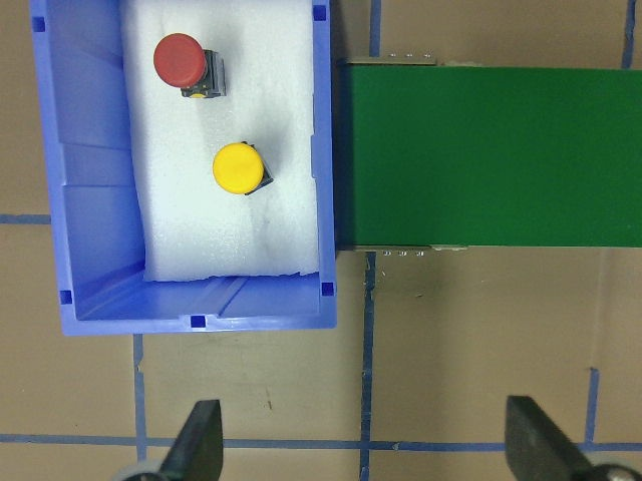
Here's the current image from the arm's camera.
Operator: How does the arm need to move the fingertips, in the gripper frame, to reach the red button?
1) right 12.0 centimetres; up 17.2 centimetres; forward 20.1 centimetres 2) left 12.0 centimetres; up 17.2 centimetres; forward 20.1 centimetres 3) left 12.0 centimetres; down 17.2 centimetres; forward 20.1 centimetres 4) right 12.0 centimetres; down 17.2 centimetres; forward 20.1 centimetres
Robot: 2
